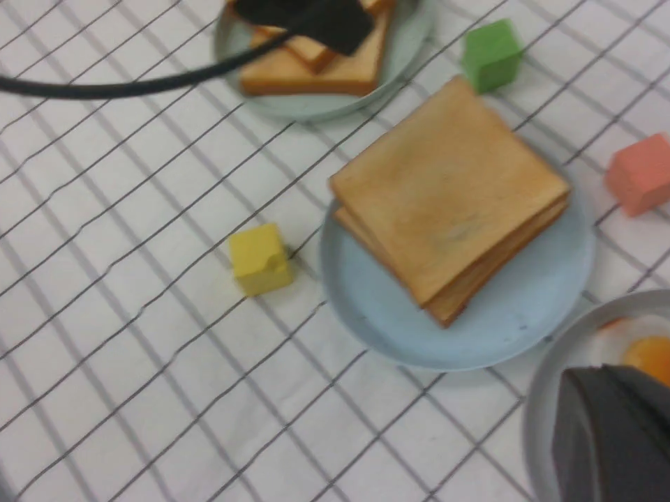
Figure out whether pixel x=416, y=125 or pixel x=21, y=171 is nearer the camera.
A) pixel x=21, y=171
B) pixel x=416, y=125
B
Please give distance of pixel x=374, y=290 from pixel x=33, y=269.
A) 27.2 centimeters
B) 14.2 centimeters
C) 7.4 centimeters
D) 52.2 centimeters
A
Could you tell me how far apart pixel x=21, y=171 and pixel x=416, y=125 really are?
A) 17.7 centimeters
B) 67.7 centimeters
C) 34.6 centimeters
C
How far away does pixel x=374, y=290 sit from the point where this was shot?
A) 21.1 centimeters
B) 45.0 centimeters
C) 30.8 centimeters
B
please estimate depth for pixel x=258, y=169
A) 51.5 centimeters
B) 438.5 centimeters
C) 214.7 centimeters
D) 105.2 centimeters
A
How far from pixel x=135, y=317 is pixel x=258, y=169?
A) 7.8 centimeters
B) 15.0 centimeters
B
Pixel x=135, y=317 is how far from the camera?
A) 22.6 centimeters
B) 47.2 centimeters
B
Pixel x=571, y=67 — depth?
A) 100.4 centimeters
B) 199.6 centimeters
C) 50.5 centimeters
C
